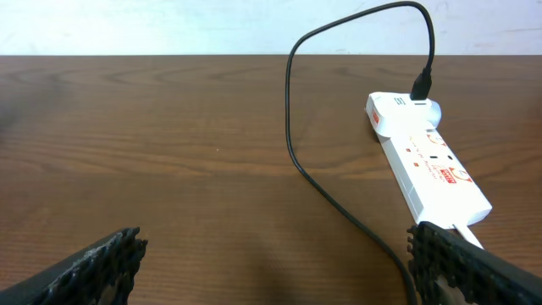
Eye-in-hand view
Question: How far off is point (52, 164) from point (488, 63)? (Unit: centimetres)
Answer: 70.9cm

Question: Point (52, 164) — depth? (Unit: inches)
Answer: 12.7in

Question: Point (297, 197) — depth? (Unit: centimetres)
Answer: 27.5cm

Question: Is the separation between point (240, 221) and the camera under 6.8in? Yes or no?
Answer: no

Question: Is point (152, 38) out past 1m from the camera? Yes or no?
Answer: no

